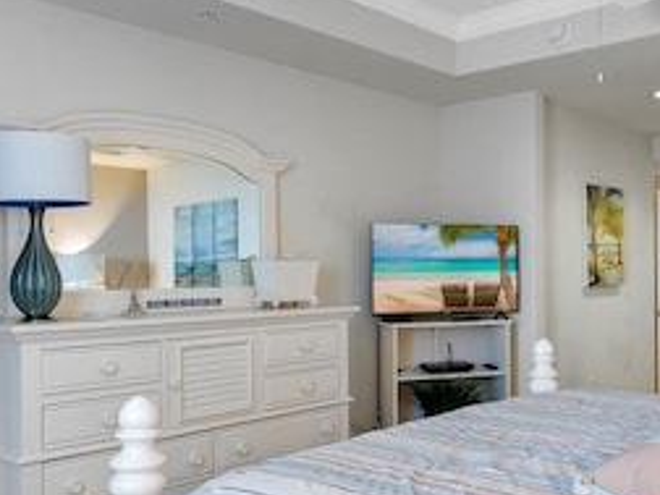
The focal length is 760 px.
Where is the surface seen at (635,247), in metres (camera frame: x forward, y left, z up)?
(5.99, -2.54, 0.00)

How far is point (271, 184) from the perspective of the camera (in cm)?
430

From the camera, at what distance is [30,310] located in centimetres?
314

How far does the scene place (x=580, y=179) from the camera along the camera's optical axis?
5.38 m

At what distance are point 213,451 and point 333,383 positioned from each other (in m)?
0.74

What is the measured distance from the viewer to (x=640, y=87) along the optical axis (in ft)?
15.3

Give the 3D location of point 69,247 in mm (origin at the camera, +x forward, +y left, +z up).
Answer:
(3526, 1087, -10)

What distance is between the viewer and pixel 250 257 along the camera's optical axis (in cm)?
417

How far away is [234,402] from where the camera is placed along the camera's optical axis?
3.44m

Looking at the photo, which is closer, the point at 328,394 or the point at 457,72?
the point at 328,394

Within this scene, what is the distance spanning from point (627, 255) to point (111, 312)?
4.14 metres

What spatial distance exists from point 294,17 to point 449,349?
236 centimetres

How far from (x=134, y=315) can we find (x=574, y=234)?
323 cm

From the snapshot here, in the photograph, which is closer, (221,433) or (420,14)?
(221,433)

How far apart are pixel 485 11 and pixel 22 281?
2.74 metres

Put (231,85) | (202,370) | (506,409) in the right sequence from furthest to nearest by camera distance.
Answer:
1. (231,85)
2. (202,370)
3. (506,409)

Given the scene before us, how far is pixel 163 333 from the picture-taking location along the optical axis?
10.7 ft

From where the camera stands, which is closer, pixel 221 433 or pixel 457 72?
pixel 221 433

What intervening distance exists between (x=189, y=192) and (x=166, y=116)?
14.9 inches

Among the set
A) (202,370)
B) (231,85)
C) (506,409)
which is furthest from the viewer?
(231,85)

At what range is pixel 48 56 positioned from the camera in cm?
356

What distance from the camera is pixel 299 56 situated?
4223mm

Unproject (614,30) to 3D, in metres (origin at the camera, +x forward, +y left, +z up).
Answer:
(3.74, -1.45, 1.10)
